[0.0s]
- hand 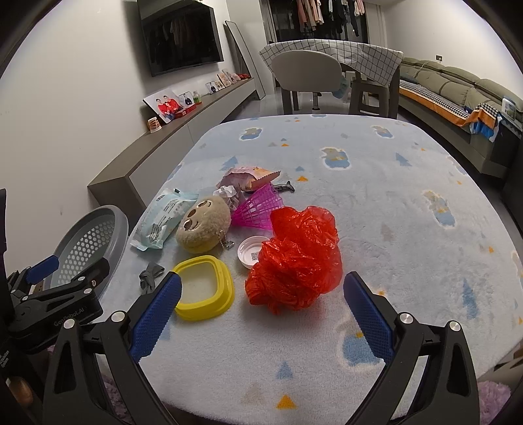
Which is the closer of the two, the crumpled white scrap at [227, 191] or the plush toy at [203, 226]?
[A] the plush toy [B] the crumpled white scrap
A
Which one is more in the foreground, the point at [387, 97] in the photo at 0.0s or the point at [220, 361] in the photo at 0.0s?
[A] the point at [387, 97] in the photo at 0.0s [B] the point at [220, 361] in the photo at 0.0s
B
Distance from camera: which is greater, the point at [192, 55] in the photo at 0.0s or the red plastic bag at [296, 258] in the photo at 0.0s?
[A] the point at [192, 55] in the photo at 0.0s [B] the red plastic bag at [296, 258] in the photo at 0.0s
A
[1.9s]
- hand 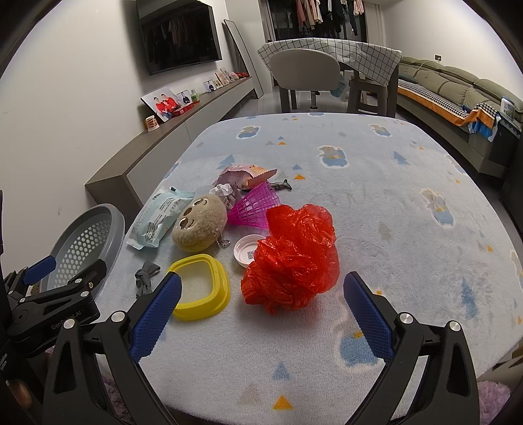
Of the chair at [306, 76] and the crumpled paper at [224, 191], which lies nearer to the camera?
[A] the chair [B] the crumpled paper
B
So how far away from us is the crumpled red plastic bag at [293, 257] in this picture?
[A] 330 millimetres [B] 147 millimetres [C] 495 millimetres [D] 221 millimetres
B
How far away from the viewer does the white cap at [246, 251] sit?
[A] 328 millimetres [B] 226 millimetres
B
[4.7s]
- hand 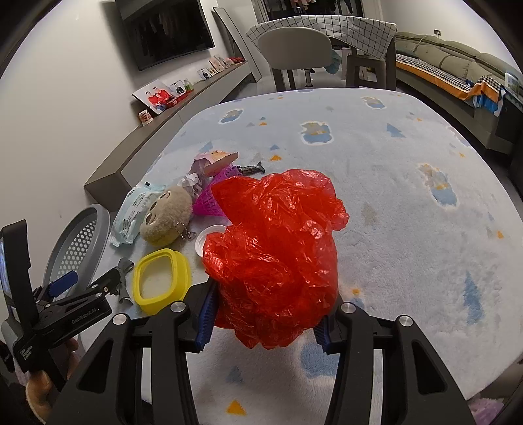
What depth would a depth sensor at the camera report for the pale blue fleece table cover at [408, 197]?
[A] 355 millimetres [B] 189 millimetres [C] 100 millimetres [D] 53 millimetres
B
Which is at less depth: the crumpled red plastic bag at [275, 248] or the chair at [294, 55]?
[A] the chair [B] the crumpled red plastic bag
B
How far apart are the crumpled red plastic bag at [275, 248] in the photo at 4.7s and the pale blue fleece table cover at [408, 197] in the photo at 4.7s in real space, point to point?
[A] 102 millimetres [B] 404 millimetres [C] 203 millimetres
C
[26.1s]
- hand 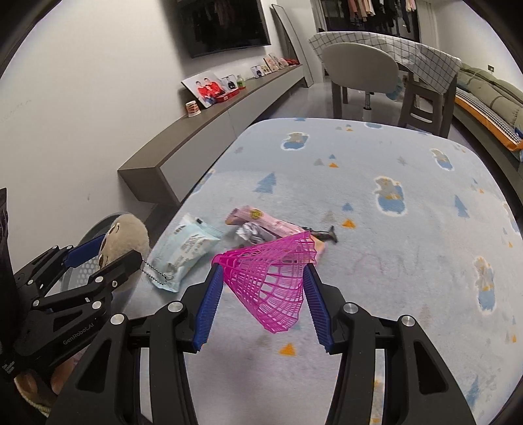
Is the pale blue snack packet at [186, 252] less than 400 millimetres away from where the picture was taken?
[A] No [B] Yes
B
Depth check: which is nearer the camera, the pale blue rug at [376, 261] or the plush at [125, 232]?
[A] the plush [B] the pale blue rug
A
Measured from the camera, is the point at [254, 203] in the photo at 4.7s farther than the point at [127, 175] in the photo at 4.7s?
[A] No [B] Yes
A
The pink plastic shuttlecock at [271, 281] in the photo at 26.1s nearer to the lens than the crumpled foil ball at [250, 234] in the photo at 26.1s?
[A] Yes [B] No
A
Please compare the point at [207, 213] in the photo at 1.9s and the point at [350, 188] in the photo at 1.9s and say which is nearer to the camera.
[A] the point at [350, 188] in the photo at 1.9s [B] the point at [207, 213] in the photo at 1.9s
B
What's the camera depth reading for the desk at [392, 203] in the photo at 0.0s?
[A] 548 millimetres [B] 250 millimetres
B
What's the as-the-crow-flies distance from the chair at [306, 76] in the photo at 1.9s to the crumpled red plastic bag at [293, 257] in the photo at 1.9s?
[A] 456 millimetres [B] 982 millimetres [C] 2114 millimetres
B
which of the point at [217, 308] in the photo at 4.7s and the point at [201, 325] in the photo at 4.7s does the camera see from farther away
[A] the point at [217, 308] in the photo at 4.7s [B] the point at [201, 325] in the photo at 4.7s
A
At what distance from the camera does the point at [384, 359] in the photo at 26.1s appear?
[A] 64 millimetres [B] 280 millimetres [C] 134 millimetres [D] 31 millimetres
C
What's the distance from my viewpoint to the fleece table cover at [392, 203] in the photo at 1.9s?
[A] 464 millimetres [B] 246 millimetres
B
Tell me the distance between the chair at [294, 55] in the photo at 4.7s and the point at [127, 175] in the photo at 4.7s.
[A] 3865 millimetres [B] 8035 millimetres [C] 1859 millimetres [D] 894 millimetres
D
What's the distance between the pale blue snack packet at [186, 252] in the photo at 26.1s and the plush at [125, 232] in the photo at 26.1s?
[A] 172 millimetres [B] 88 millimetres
B
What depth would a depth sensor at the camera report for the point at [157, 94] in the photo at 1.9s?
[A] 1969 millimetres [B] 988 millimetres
B
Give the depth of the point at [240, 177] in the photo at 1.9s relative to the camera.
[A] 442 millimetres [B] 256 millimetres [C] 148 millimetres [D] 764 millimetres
B
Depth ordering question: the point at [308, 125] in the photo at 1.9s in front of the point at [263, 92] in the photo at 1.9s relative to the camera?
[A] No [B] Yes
B
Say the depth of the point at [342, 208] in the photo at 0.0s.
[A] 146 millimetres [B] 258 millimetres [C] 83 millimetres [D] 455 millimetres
B
